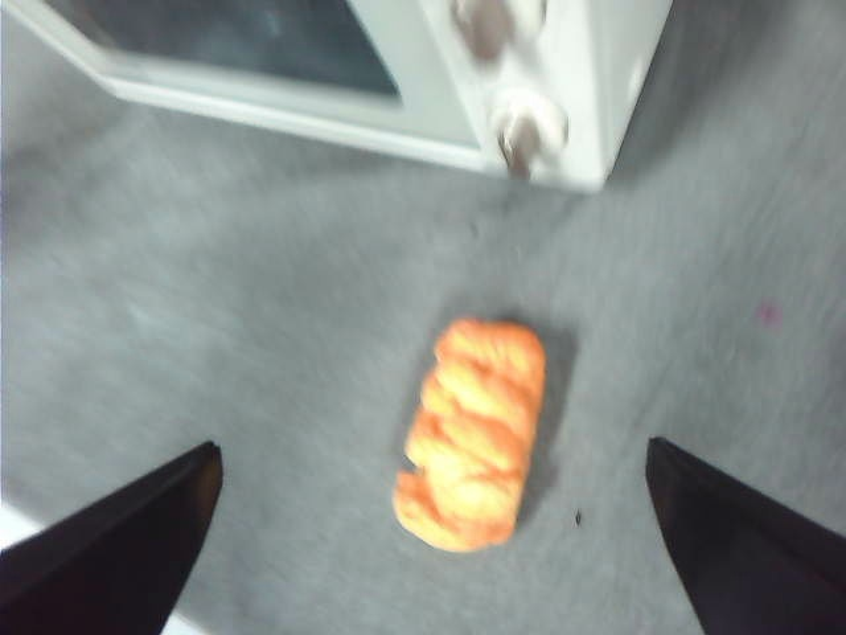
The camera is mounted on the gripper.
Current distance from fingertips to the bread seen at <472, 429>?
=> Roughly 15.4 cm.
